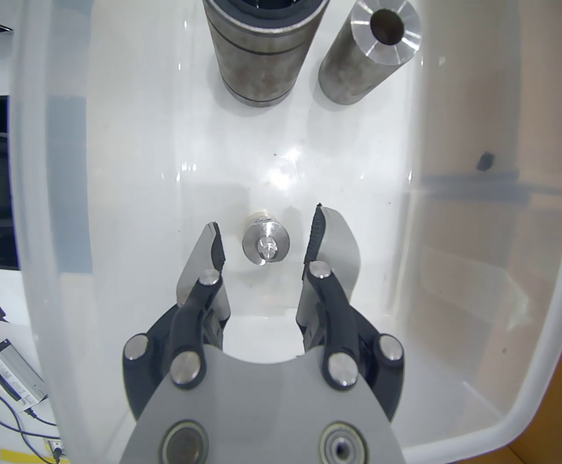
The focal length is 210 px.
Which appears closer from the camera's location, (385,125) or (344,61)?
(344,61)

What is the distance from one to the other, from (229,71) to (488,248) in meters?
0.166

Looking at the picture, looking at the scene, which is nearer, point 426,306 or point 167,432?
point 167,432

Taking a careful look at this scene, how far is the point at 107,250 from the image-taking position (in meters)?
0.145

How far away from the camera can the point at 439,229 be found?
134 mm

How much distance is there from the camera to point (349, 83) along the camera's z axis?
117 millimetres

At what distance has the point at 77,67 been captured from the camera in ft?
0.403

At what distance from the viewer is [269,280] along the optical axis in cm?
16.4

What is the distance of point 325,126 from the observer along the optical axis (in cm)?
14.7

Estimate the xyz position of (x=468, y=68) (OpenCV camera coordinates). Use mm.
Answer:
(115, -91, 109)

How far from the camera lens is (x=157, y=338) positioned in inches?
2.79

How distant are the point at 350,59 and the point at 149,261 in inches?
6.96

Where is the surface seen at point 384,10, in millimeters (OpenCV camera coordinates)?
(54, -103, 91)

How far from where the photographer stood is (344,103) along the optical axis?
142 mm

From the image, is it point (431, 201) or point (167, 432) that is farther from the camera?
point (431, 201)

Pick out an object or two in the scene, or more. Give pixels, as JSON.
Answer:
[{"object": "small metal stud", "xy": [265, 247]}]

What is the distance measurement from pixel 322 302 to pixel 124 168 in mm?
147

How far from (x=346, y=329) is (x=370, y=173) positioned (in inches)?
4.92
